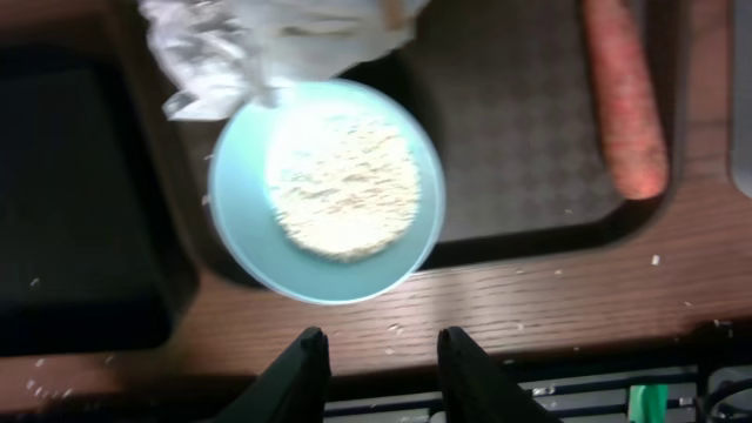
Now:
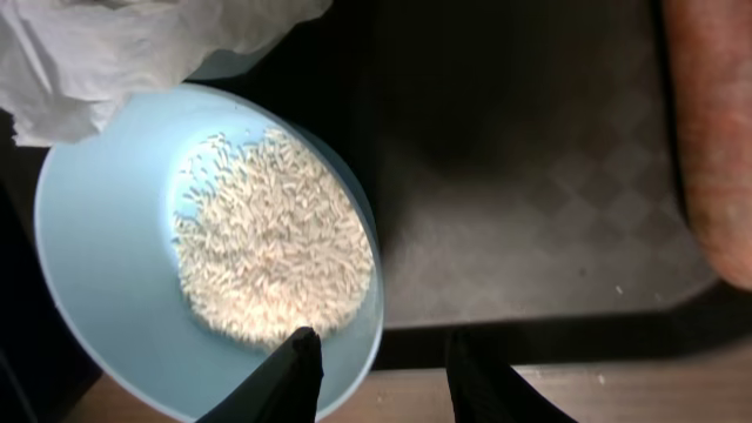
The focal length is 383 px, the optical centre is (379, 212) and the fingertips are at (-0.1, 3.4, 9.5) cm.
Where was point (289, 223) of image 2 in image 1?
[366, 170]
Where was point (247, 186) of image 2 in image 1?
[336, 147]
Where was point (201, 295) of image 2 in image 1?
[296, 224]
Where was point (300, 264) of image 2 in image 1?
[374, 196]
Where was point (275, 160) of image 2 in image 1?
[357, 129]
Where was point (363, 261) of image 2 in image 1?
[415, 194]
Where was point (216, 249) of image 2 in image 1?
[309, 191]
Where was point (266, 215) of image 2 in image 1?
[349, 166]
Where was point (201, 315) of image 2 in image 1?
[294, 238]
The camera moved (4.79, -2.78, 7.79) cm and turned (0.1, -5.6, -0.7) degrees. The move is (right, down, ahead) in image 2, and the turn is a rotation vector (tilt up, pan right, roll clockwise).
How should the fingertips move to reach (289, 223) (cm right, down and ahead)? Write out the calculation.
Match in image 1: (366, 170)
Lens distortion: small
Without the rotation = (366, 170) rotated by (-0.1, 5.6, 0.7) degrees = (404, 171)
Disparity in x = 404 - 289 = 115 px
Pixels from centre = 404 - 379 = 25 px
Depth = (focal length × move right - pixels from centre × move ahead) / disparity = (383 × 4.79 - 25 × 7.79) / 115 = (1834.57 - 194.75) / 115 = 1639.82 / 115 = 14.3 cm
Right of the camera = (x - centre x) × depth / focal length = (289 - 379) × 14.3 / 383 = -3.4 cm
Down from the camera = (y - centre y) × depth / focal length = (223 - 212) × 14.3 / 383 = 0.4 cm
Offset = (right, down, depth) - fingertips = (-3.4, 0.4, 14.3) - (-0.1, 3.4, 9.5) = (-3.3, -3.0, 4.8) cm
Between the fingers? no
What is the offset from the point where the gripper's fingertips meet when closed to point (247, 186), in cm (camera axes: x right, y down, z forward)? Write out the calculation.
Match in image 1: (336, 147)
Lens distortion: small
Without the rotation = (336, 147) rotated by (-0.1, 5.6, 0.7) degrees = (374, 148)
Disparity in x = 374 - 247 = 127 px
Pixels from centre = 374 - 379 = -5 px
Depth = (focal length × move right - pixels from centre × move ahead) / disparity = (383 × 4.79 - (-5) × 7.79) / 127 = (1834.57 - (-38.95)) / 127 = 1873.52 / 127 = 14.8 cm
Right of the camera = (x - centre x) × depth / focal length = (247 - 379) × 14.8 / 383 = -5.1 cm
Down from the camera = (y - centre y) × depth / focal length = (186 - 212) × 14.8 / 383 = -1.0 cm
Offset = (right, down, depth) - fingertips = (-5.1, -1.0, 14.8) - (-0.1, 3.4, 9.5) = (-5.0, -4.4, 5.3) cm
Between the fingers? no
